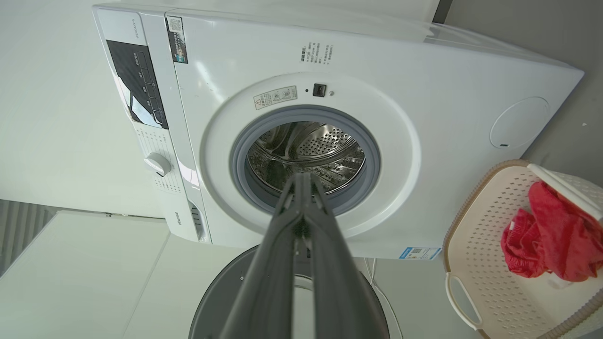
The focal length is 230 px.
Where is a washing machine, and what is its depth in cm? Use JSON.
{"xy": [384, 102], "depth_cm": 42.2}
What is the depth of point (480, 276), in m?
0.496
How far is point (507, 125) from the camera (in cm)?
43.2
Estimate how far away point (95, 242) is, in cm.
129.7
